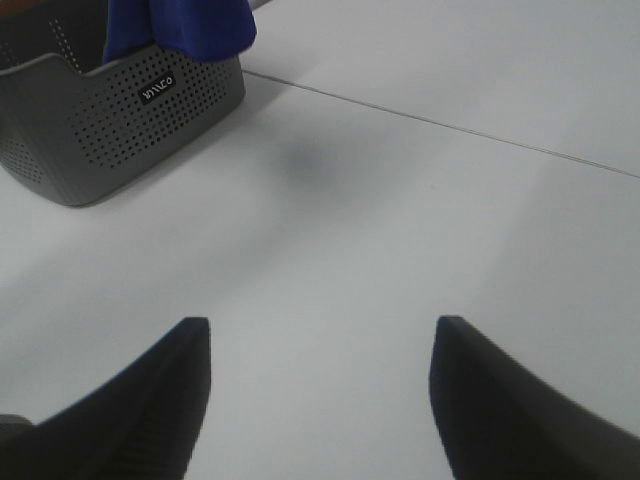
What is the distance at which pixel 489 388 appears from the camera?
88 mm

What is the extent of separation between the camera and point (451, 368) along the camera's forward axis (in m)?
0.106

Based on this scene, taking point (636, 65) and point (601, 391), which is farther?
point (636, 65)

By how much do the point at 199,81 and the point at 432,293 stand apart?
0.377 meters

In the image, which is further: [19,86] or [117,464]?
[19,86]

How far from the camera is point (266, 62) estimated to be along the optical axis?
2.664ft

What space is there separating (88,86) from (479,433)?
0.518 metres

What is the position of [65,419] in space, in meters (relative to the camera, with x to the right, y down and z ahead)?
(-0.038, 0.029, 0.075)

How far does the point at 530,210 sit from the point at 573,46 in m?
0.358

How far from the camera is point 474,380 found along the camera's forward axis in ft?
0.308

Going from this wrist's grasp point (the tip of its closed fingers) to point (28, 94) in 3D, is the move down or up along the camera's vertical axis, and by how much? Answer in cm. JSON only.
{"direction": "up", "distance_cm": 15.0}

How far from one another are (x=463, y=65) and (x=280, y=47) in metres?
0.305

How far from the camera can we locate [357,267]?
0.482 meters

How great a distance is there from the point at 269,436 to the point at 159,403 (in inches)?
12.39

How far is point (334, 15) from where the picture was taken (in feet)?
2.975

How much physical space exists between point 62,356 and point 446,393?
0.431m

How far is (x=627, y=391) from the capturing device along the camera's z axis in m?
0.376

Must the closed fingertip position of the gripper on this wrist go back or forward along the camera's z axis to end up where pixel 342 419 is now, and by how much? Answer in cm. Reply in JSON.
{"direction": "forward", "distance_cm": 25.6}

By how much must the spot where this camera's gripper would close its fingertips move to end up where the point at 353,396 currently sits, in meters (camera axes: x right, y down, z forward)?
(0.026, 0.103, 0.268)

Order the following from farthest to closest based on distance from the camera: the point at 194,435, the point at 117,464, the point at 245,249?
the point at 245,249 → the point at 194,435 → the point at 117,464

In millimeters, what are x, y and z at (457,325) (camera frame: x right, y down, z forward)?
(31, 23, 112)

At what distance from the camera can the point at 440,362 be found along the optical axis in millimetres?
113

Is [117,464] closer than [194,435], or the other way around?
[117,464]

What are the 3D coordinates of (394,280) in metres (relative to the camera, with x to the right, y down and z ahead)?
(0.069, 0.054, 0.466)

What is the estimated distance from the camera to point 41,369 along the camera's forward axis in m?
0.440

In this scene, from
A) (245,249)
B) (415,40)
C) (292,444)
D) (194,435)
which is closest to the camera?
(194,435)

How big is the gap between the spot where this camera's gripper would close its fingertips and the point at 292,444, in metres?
0.280
